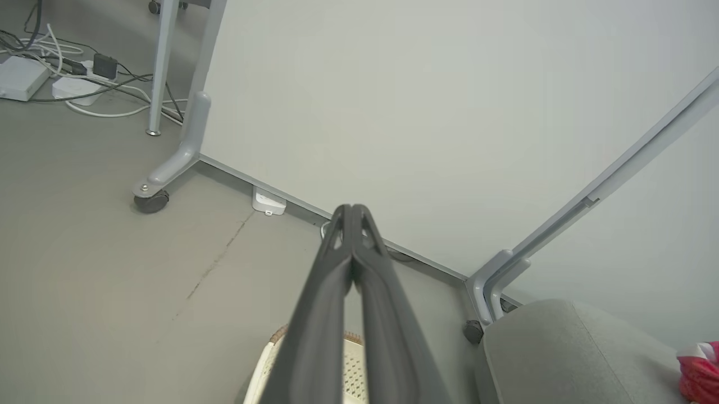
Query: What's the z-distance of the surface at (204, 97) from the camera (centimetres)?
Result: 64.0
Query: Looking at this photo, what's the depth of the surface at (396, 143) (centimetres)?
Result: 67.6
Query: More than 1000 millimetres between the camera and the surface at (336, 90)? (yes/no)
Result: no
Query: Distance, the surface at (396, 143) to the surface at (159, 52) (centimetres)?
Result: 67.0
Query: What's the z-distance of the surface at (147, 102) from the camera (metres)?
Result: 0.886
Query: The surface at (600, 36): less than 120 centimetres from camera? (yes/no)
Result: yes
